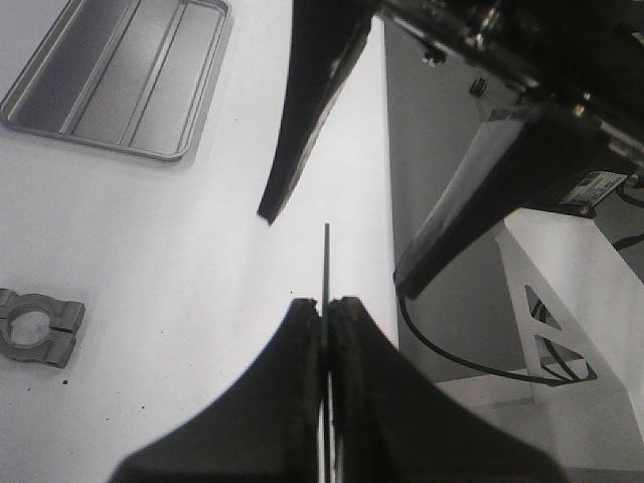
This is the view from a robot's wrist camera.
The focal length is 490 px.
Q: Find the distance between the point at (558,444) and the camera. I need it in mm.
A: roughly 519 mm
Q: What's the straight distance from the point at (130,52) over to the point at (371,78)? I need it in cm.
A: roughly 24.3 cm
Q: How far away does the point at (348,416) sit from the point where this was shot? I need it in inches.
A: roughly 3.4 in
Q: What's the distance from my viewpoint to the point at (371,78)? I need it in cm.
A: roughly 53.4 cm
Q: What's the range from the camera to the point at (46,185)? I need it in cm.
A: roughly 36.9 cm
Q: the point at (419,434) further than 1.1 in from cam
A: yes
